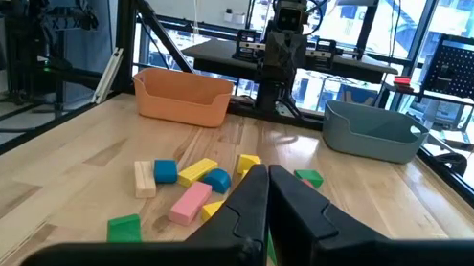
Q1. Looking at the image, how far left or right of the fingertips is the pink bar at (187, 208)? I need it in m. Round it. Count right as positive.
A1. -0.07

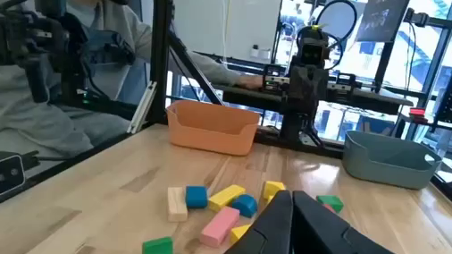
Q2. Looking at the image, how far left or right of the fingertips is the yellow block at (226, 196)? I need it in m. Round it. Count right as positive.
A2. -0.07

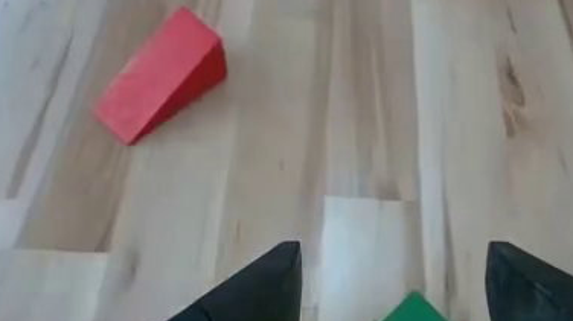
Q3. Looking at the image, how far left or right of the fingertips is the red block at (176, 69)? I need it in m. Round it. Count right as positive.
A3. -0.09

